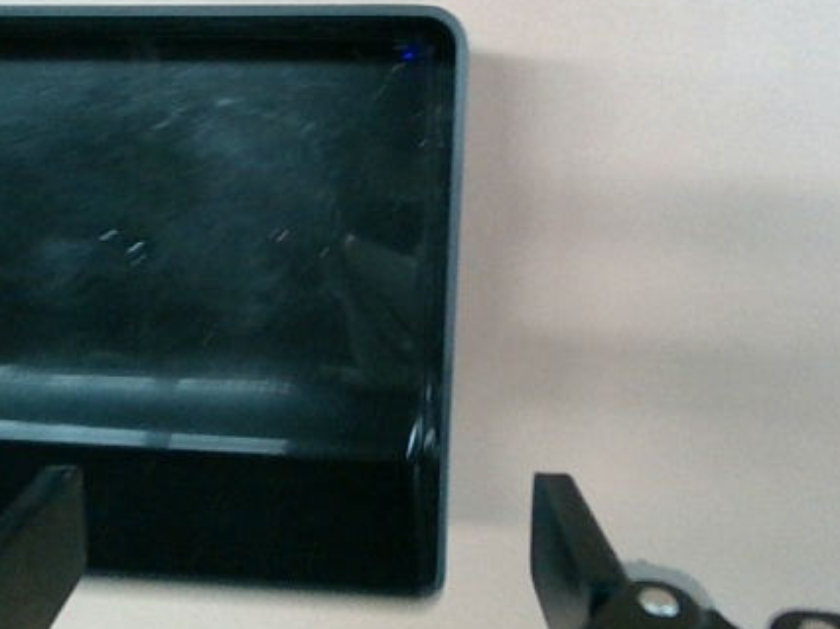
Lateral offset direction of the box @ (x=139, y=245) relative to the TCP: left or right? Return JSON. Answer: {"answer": "left"}
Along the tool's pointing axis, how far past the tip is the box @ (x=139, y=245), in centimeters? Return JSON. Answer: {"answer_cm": 22.4}
